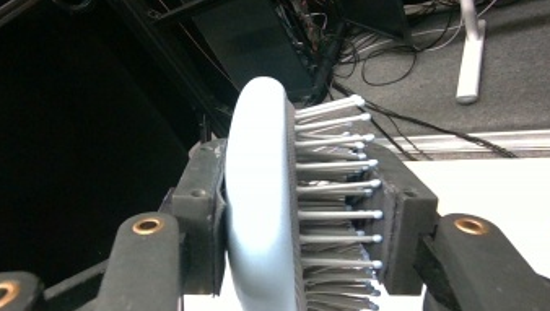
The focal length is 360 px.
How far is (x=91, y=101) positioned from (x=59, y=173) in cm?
26.9

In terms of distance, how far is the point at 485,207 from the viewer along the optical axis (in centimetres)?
37.8

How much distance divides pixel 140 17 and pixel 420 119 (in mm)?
1100

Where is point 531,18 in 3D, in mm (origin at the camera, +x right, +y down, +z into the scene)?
(1036, -554, 1452)

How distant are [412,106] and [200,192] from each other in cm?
148.2

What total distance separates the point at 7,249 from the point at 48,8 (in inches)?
28.93

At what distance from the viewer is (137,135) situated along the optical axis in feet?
4.523

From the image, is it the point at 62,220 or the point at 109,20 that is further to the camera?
the point at 109,20

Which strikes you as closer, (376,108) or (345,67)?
(376,108)

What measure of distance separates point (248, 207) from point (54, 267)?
4.203ft

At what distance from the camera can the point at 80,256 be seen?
1168 millimetres

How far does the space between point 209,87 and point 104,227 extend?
71.5 centimetres

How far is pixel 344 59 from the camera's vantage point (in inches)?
74.20

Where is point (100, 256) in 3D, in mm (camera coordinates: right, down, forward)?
(-619, 357, 1230)

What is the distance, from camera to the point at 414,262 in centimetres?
7.9

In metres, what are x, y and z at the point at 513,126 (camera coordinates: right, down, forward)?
(0.768, -0.095, 1.166)

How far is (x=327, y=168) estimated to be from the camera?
3.64 inches

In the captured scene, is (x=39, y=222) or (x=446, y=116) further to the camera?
(x=446, y=116)

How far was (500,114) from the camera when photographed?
1.221 metres

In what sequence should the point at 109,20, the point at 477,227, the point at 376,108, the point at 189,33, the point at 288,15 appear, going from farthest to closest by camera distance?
the point at 288,15 → the point at 376,108 → the point at 189,33 → the point at 109,20 → the point at 477,227

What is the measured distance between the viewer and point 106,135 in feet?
4.118

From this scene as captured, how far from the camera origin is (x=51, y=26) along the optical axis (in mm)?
1066

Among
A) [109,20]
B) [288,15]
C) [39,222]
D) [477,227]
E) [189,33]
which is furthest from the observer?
[288,15]
